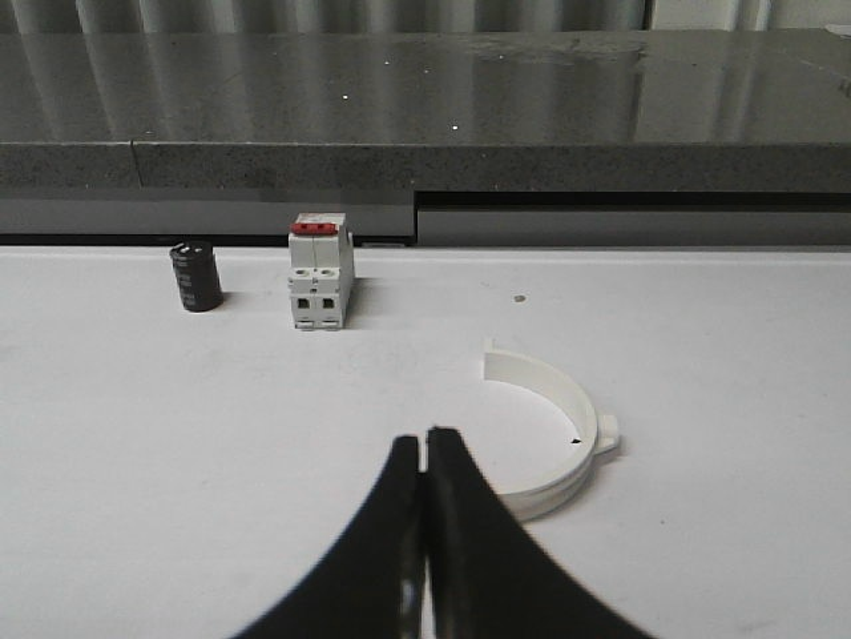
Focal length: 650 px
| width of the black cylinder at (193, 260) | 2.8 cm |
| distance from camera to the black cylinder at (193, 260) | 47.4 cm |
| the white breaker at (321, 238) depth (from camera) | 45.2 cm |
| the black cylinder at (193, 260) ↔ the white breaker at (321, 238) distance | 9.9 cm |
